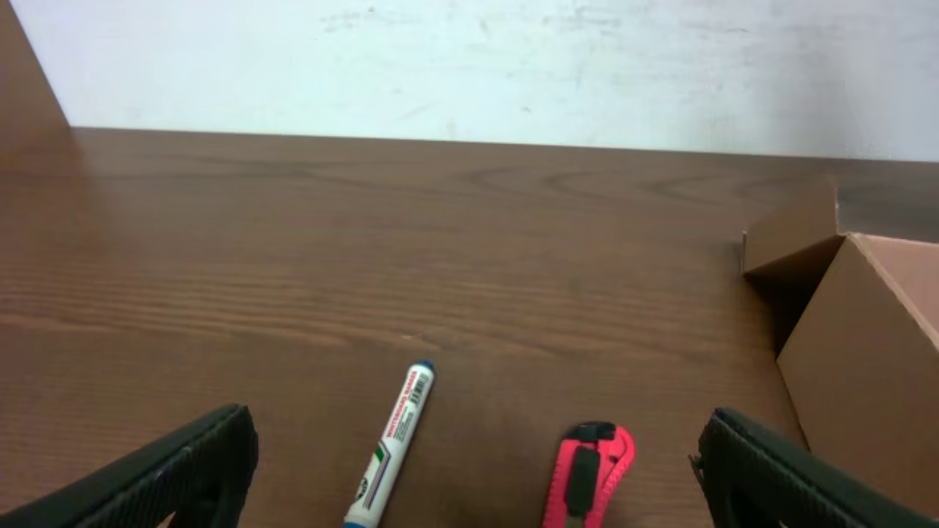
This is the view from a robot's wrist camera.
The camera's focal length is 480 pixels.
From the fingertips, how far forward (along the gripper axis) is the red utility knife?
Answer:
10.7 cm.
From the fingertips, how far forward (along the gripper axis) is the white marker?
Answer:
8.1 cm.
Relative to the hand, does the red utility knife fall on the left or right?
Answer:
Right.
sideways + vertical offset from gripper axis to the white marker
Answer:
4.7 cm to the left and 12.1 cm down.
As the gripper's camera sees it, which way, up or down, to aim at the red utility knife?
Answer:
Down.
